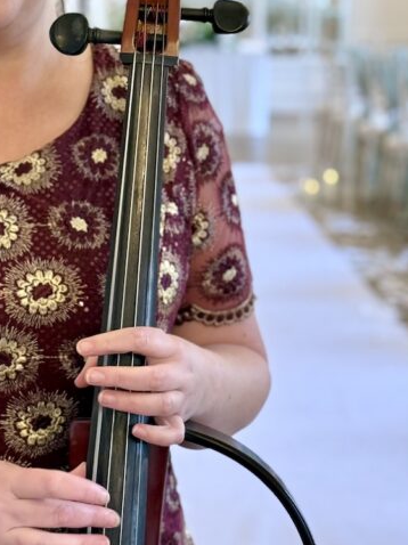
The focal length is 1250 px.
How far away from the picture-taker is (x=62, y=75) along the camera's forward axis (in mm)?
1172

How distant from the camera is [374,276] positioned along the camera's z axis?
6.21 metres

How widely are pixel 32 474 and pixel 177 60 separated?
387mm

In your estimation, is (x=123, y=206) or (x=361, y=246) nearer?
(x=123, y=206)

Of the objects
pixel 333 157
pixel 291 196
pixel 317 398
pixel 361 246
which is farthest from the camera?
pixel 333 157

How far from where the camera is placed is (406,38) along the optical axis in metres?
14.4

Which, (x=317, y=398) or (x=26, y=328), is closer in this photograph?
(x=26, y=328)

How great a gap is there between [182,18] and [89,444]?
386mm

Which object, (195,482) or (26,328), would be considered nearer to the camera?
(26,328)

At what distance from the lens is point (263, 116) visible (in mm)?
11582

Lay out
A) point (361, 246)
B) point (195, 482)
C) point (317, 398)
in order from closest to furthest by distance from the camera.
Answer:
point (195, 482), point (317, 398), point (361, 246)

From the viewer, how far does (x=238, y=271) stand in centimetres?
120

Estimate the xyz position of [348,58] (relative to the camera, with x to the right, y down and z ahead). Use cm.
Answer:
(114, -168, 984)

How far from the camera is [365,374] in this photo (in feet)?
15.2

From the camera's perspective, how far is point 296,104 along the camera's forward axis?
14.4 meters

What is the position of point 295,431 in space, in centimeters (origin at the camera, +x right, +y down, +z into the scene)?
(29, 50, 404)

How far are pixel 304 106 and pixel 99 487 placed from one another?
514 inches

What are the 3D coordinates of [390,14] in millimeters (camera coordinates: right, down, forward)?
(2151, -2975, 14415)

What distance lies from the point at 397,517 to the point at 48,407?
2.45 meters

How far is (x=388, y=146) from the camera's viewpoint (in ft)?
25.8

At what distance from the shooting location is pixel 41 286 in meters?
1.09

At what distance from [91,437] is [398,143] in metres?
6.95

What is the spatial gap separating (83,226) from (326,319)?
4297 millimetres
